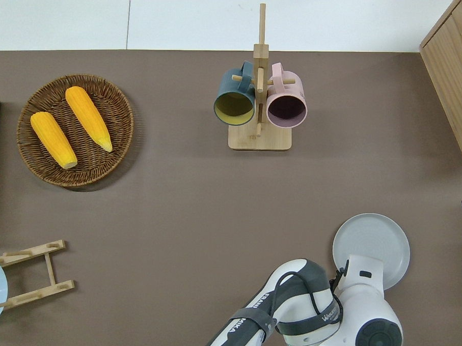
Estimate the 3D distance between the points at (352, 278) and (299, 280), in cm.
15.1
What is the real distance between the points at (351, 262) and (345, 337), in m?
0.161
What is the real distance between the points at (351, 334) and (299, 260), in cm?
13.5
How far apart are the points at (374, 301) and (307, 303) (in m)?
0.104
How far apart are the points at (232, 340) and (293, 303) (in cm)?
11.1
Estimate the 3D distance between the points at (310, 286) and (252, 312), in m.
0.099
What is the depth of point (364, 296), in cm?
56.2
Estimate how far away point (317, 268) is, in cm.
55.7
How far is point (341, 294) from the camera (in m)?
0.625
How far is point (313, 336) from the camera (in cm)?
53.0
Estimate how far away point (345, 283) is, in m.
0.637
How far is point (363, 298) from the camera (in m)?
0.557
